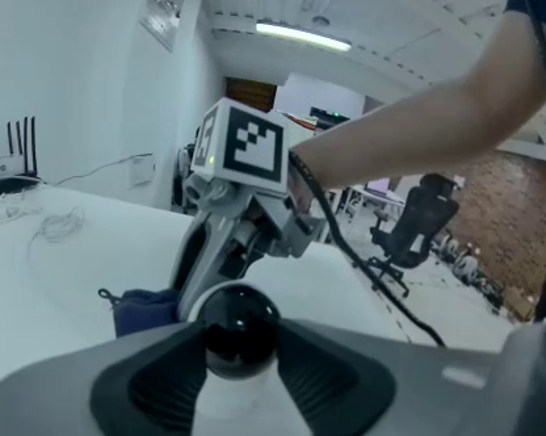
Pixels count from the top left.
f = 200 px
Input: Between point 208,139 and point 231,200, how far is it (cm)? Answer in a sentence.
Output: It comes to 5.1 centimeters.
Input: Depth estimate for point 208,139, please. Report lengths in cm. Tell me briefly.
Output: Depth: 14.1 centimeters.
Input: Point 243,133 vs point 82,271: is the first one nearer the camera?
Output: yep
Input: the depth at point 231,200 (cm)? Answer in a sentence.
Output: I'd estimate 15.4 centimeters.
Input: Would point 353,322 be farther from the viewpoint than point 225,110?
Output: yep
